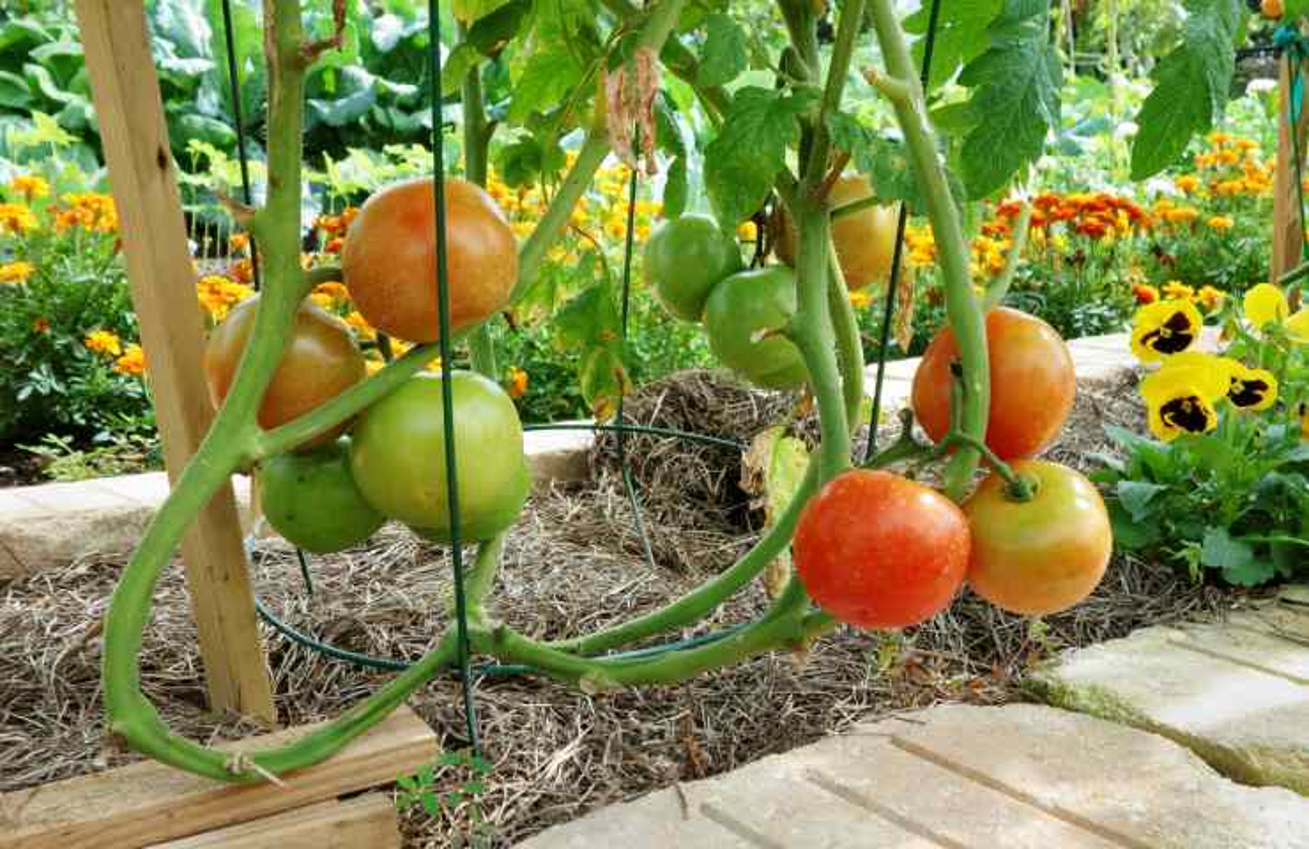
| point-to-point distance the green tomato seen at [421, 457]–the green leaf seen at [1010, 103] | 31cm. |
| the red tomato seen at [881, 549] depth (from camera) | 80cm. |
| the green tomato seen at [421, 457] observed depth | 91cm. |
| farthest of the green leaf seen at [1010, 103] and the spot at pixel [43, 704] | The spot at pixel [43, 704]. |
| viewer distance to the cluster of tomatoes seen at [411, 413] | 92cm. |
